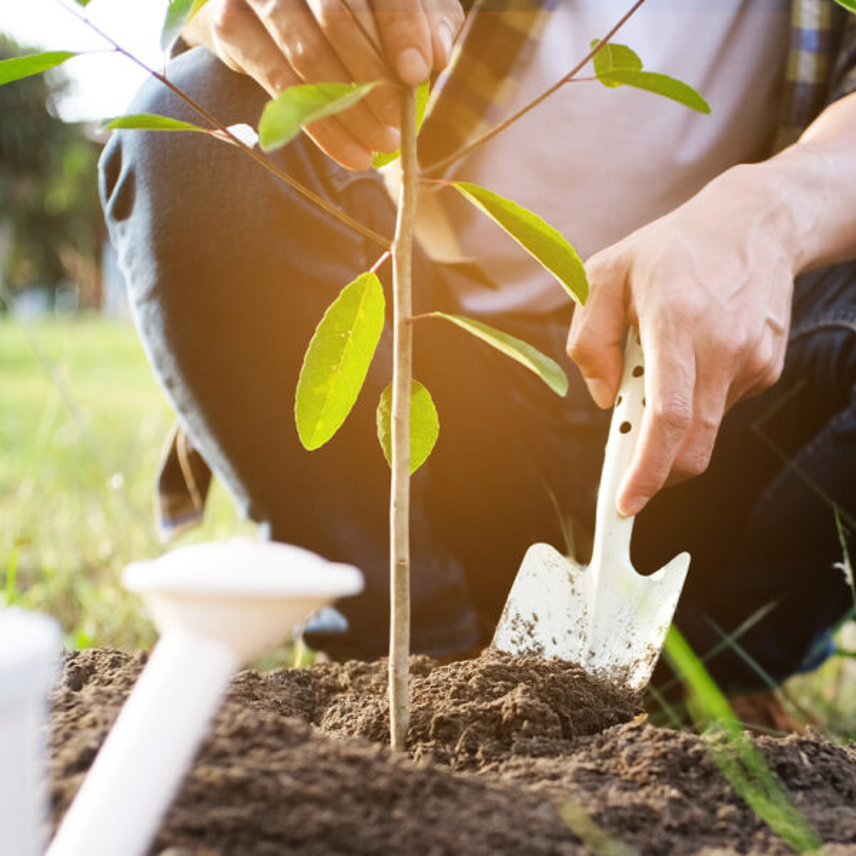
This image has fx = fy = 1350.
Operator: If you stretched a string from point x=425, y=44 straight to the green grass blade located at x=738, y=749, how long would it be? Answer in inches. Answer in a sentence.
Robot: Measured in 3D, the distance from point x=425, y=44 to the green grass blade located at x=738, y=749 is 10.9 inches.
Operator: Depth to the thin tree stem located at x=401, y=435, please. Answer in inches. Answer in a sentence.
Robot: The distance from the camera to the thin tree stem located at x=401, y=435 is 19.2 inches.
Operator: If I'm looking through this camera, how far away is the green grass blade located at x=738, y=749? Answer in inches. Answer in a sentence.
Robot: The camera is separated from the green grass blade located at x=738, y=749 by 19.5 inches.
